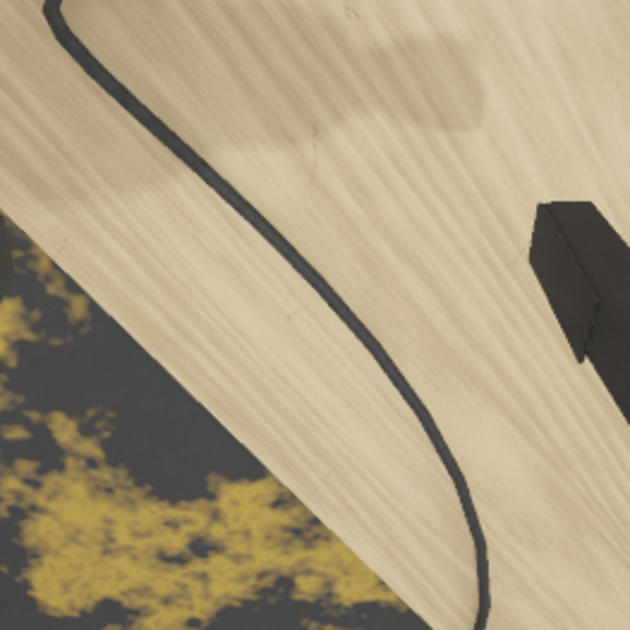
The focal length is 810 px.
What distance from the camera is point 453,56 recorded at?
16.3 cm

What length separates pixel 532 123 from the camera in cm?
17.4

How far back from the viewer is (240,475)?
24.3 centimetres

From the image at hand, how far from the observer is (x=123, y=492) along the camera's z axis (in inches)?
9.69

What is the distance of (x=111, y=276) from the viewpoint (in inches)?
7.67
